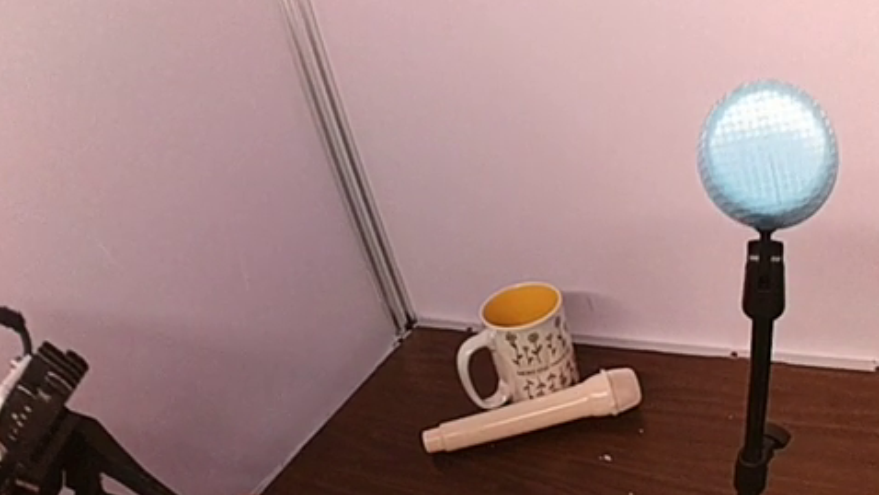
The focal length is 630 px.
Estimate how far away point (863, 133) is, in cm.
51.8
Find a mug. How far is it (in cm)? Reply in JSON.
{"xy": [528, 341], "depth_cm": 62.5}
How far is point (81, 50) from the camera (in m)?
0.48
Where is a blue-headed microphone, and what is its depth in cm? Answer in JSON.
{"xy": [769, 144], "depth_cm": 15.0}
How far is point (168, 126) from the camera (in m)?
0.59
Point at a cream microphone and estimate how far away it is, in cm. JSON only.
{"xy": [611, 392], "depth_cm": 62.4}
